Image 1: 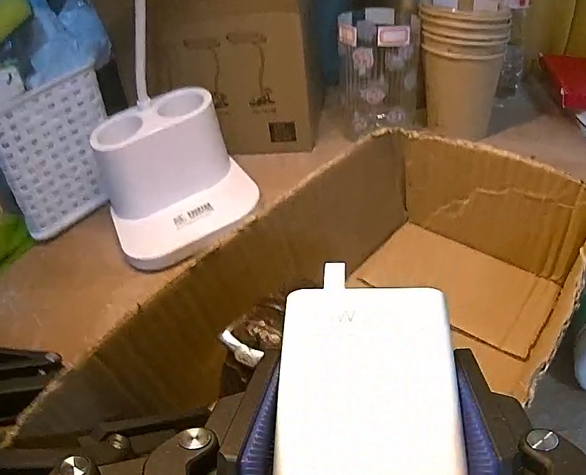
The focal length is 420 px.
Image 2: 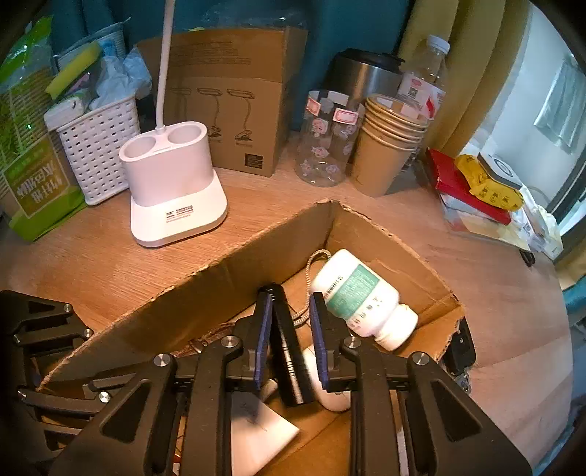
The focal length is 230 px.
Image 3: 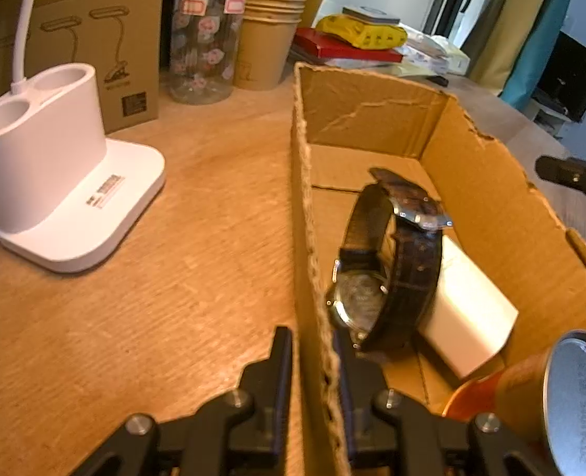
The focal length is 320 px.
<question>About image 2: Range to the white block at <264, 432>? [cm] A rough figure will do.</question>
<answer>9</answer>
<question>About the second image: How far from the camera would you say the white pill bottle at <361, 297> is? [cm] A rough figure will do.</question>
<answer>14</answer>
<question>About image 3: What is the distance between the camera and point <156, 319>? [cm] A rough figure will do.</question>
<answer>13</answer>
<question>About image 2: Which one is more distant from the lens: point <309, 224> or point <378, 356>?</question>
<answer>point <309, 224></answer>
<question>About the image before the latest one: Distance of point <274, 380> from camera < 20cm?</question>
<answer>Yes</answer>
